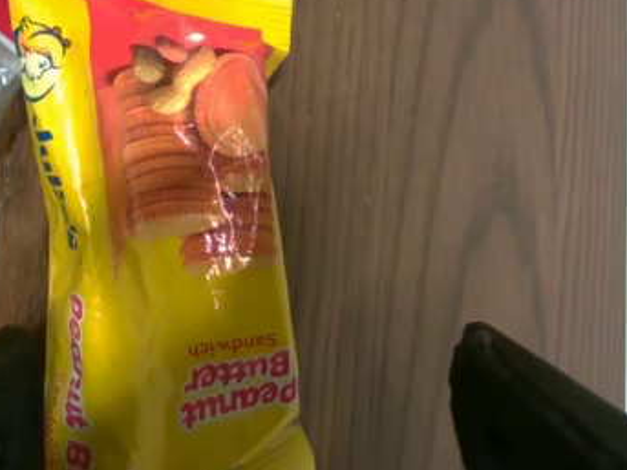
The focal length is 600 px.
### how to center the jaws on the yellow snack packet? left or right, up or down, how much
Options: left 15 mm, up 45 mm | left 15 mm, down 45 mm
left 15 mm, up 45 mm

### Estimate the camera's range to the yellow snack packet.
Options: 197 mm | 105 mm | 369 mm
105 mm

